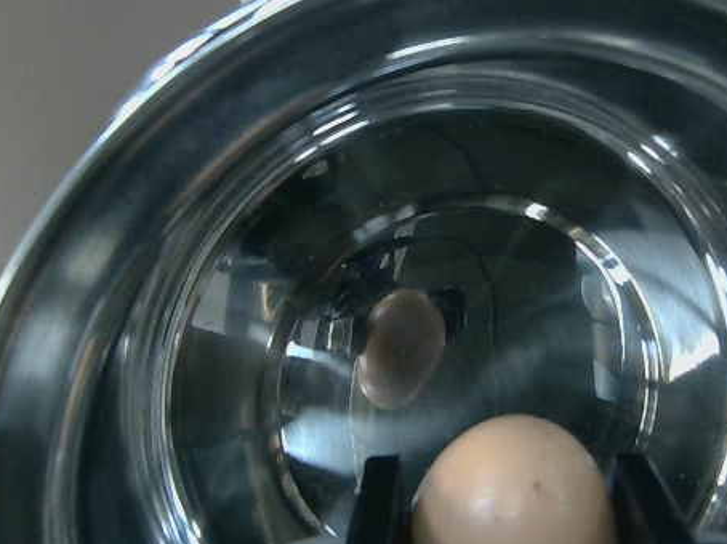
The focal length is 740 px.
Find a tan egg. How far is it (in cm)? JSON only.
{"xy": [513, 519], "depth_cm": 12.9}
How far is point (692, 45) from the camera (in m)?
0.171
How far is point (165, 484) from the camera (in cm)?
19.1
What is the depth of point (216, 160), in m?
0.160
